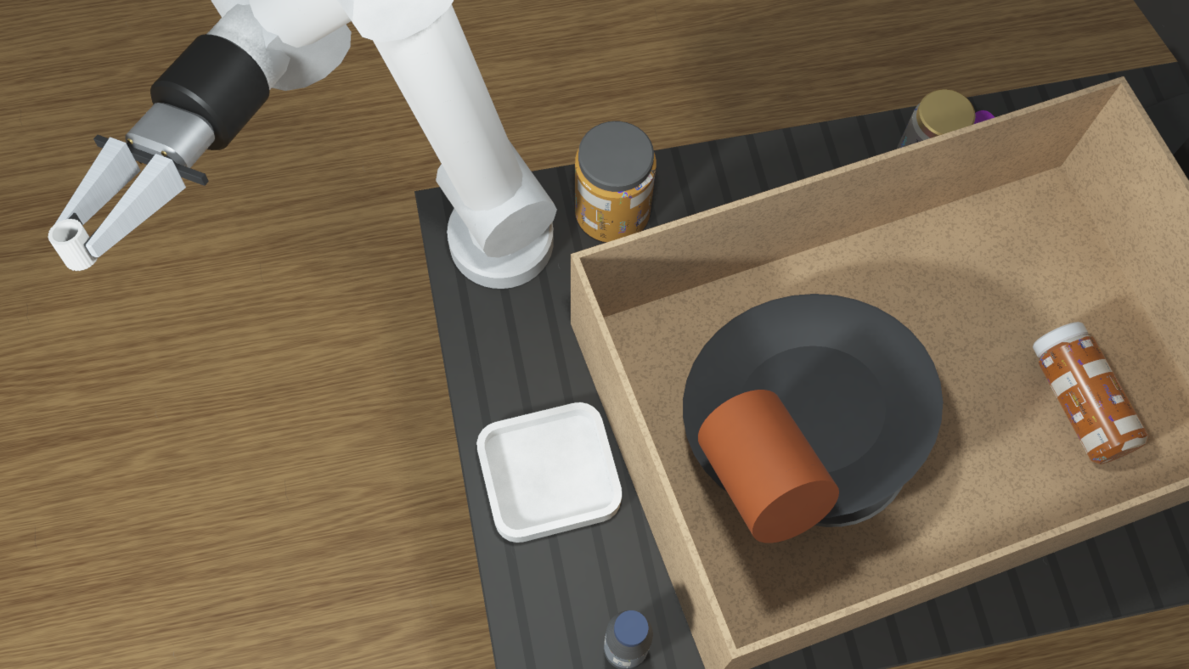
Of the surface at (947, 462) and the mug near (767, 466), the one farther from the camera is the surface at (947, 462).
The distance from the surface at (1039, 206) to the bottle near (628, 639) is 2.3 feet.
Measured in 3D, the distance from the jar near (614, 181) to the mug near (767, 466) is 1.2 feet.
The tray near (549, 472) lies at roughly 4.2 feet from the camera.
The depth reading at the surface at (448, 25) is 3.1 feet.
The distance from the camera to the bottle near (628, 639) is 3.6 feet.
